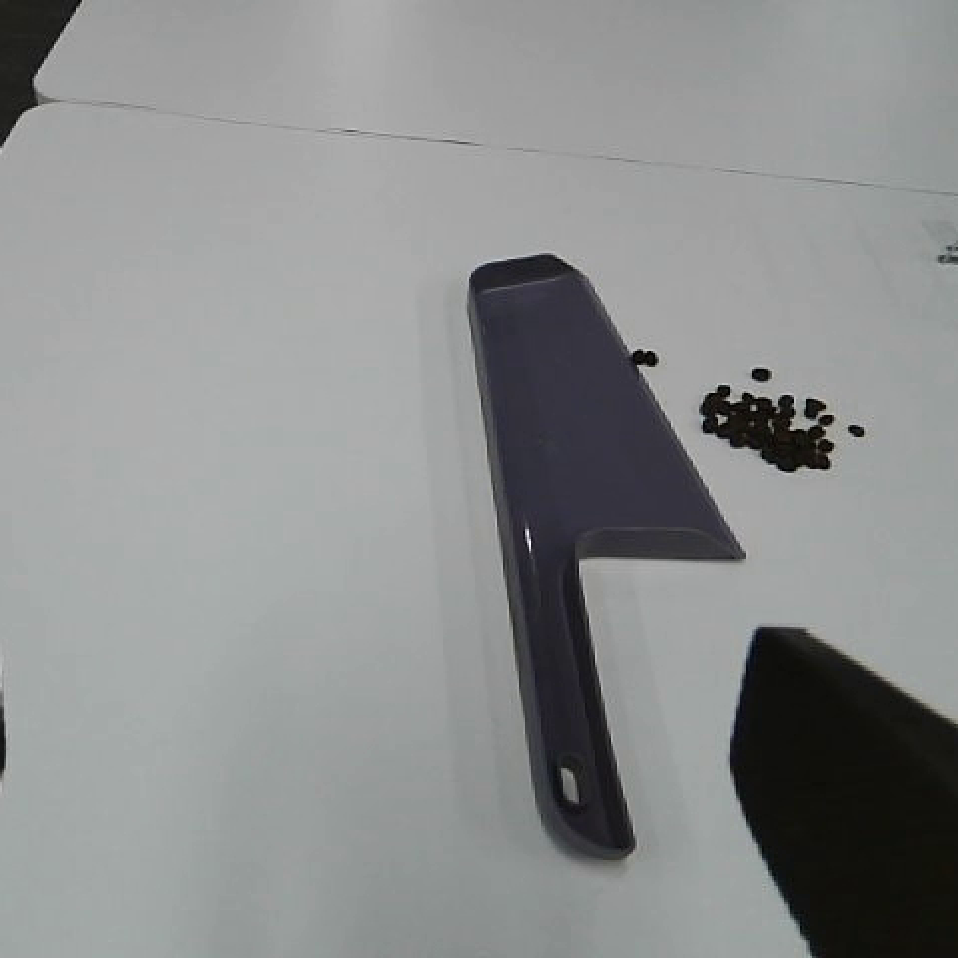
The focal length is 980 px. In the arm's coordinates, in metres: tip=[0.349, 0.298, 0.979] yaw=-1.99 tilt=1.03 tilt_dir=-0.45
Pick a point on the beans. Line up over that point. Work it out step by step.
Beans: at (767, 426)
Where the gripper would land: below the picture
Gap right in the picture ≈ 0.212 m
Gap up in the picture ≈ 0.256 m
Picture right, in the arm's axes = (cos(yaw), sin(yaw)) = (cos(-1.99), sin(-1.99)) = (-0.407, -0.913)
Picture up, in the arm's axes = (-sin(yaw), cos(yaw)) = (0.913, -0.407)
Move = gap right · picture right + gap up · picture up = 0.212 · (-0.407, -0.913) + 0.256 · (0.913, -0.407) = (0.147, -0.298) m
Goal = tip + move = (0.349, 0.298) + (0.147, -0.298) = (0.496, 0.000) m
Distance to move = √(0.147² + (-0.298)²) = 0.332 m
Lined up already (within 0.02 m)? 0.332 ≥ 0.02, so no
